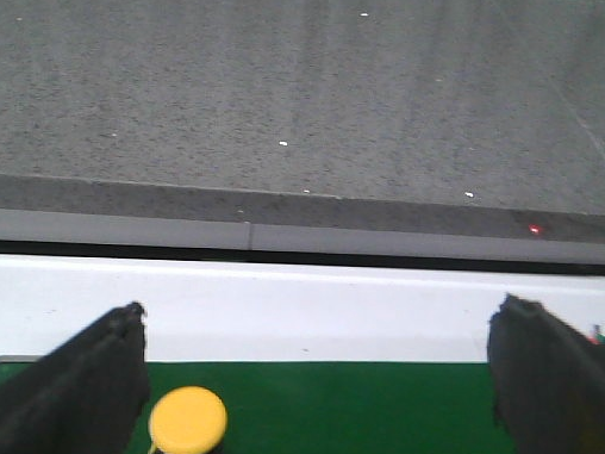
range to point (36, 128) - 551 millimetres
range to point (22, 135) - 540 millimetres
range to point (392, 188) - 548 millimetres
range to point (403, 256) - 607 millimetres
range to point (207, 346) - 504 millimetres
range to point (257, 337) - 515 millimetres
